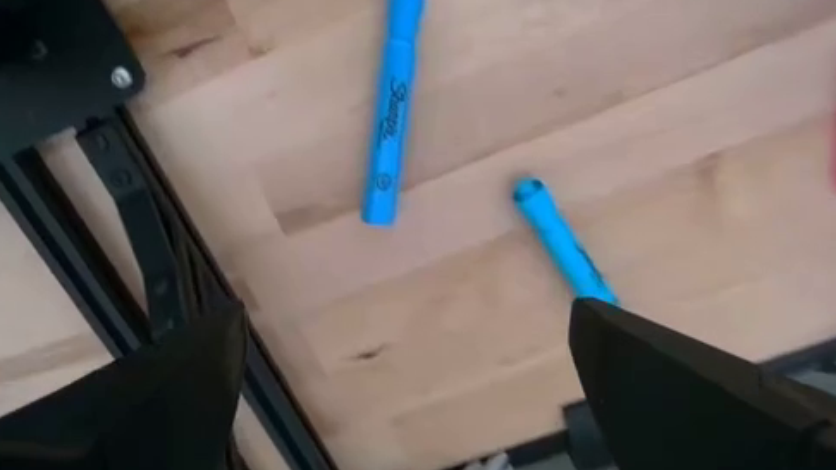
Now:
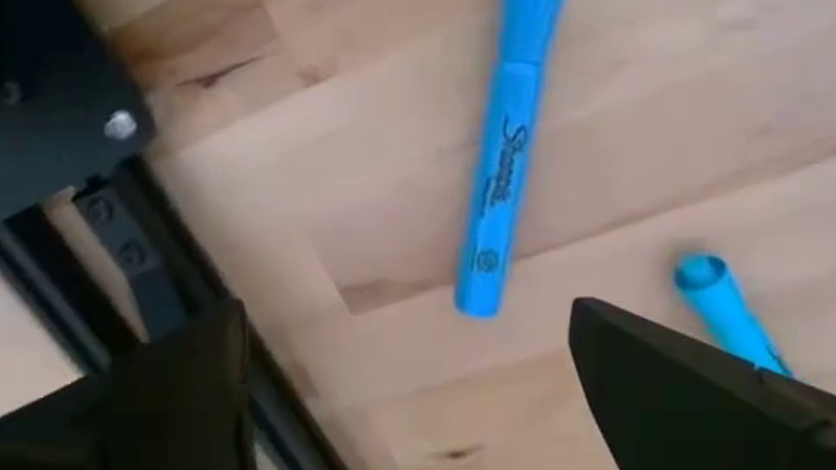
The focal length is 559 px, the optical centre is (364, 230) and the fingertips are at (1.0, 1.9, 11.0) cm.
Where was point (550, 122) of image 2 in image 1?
[421, 87]
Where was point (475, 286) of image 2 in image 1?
[376, 202]
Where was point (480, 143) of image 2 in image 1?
[376, 97]
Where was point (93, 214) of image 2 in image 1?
[93, 145]
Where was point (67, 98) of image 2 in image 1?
[80, 57]
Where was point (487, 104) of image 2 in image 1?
[379, 69]
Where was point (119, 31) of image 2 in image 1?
[121, 11]
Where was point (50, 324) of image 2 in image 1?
[43, 248]
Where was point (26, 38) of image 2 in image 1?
[55, 10]
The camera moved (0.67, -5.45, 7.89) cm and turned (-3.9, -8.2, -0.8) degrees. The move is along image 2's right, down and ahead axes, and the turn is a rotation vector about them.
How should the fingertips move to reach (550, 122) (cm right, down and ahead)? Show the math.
Same point in image 1: (421, 87)
Lens distortion: small
With the camera's turn undone = (421, 87) rotated by (3.9, 8.2, 0.8) degrees = (508, 43)
Parallax in y = 43 - 122 = -79 px
Pixels from centre = 43 - 230 = -187 px
Depth = (focal length * move down - pixels from centre * move ahead) / parallax = (559 * (-5.45) - (-187) * 7.89) / (-79) = (-3046.55 - (-1475.43)) / (-79) = -1571.12 / (-79) = 19.9 cm
Right of the camera = (x - centre x) * depth / focal length = (550 - 364) * 19.9 / 559 = 6.6 cm
Down from the camera = (y - centre y) * depth / focal length = (122 - 230) * 19.9 / 559 = -3.8 cm
From the fingertips = (right, down, depth) - fingertips = (6.6, -3.8, 19.9) - (1.0, 1.9, 11.0) = (5.6, -5.7, 8.9) cm
Between the fingers? no
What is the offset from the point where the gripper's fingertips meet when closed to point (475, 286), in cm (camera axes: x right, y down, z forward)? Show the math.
Same point in image 1: (376, 202)
Lens distortion: small
With the camera's turn undone = (376, 202) rotated by (3.9, 8.2, 0.8) degrees = (458, 164)
Parallax in y = 164 - 286 = -122 px
Pixels from centre = 164 - 230 = -66 px
Depth = (focal length * move down - pixels from centre * move ahead) / parallax = (559 * (-5.45) - (-66) * 7.89) / (-122) = (-3046.55 - (-520.74)) / (-122) = -2525.81 / (-122) = 20.7 cm
Right of the camera = (x - centre x) * depth / focal length = (475 - 364) * 20.7 / 559 = 4.1 cm
Down from the camera = (y - centre y) * depth / focal length = (286 - 230) * 20.7 / 559 = 2.1 cm
From the fingertips = (right, down, depth) - fingertips = (4.1, 2.1, 20.7) - (1.0, 1.9, 11.0) = (3.1, 0.2, 9.7) cm
Between the fingers? no
